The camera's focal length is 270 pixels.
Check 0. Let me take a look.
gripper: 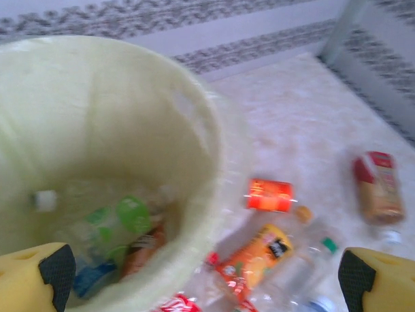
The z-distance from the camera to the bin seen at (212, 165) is 211 millimetres.
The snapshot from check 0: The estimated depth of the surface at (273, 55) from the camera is 747 millimetres.
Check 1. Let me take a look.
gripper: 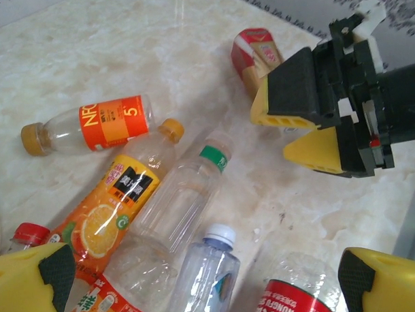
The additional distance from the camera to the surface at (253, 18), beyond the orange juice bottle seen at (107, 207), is 305 millimetres.
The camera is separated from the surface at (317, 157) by 276 millimetres.
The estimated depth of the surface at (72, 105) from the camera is 394 millimetres.
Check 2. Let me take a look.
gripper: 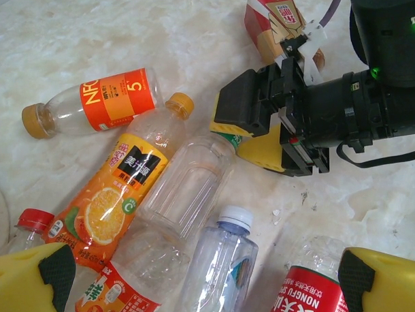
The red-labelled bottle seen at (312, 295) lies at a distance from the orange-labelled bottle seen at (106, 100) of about 267 millimetres.
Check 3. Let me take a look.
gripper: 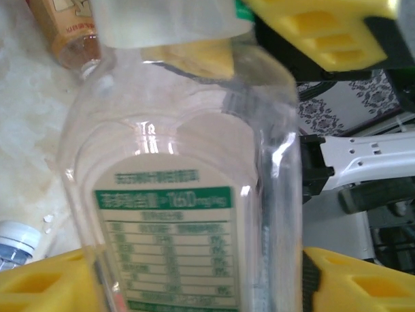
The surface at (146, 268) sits 67 millimetres from the camera.
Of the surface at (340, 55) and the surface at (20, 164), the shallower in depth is the surface at (340, 55).
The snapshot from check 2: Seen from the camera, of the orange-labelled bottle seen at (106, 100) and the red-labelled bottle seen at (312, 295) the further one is the orange-labelled bottle.
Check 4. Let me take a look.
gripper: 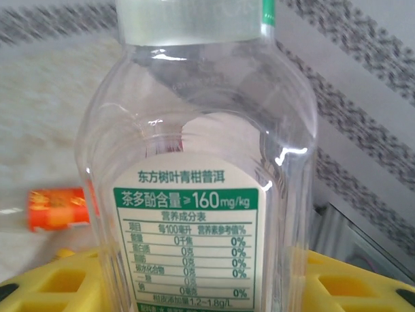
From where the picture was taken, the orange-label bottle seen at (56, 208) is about 345 millimetres away.
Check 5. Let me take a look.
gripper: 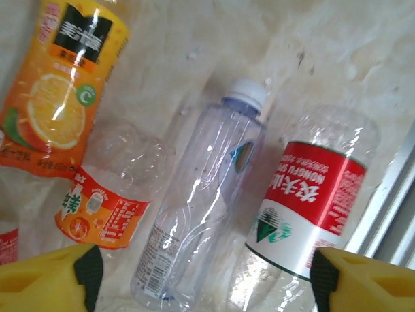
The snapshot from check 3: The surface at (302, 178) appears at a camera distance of 333 millimetres.
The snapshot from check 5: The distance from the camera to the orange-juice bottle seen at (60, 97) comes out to 175 millimetres.
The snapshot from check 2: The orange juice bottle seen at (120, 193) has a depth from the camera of 242 millimetres.
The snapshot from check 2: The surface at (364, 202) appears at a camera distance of 301 millimetres.
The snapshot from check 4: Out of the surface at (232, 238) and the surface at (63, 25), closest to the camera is the surface at (232, 238).
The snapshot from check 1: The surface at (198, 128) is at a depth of 394 millimetres.
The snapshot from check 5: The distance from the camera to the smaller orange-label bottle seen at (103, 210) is 175 millimetres.
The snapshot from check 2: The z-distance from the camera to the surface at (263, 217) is 290 millimetres.
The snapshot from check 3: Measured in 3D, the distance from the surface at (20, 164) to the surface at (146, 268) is 243 millimetres.
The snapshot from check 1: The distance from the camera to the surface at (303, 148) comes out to 288 millimetres.
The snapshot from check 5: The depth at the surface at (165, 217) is 195 millimetres.
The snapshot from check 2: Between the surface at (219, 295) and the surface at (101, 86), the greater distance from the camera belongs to the surface at (101, 86).
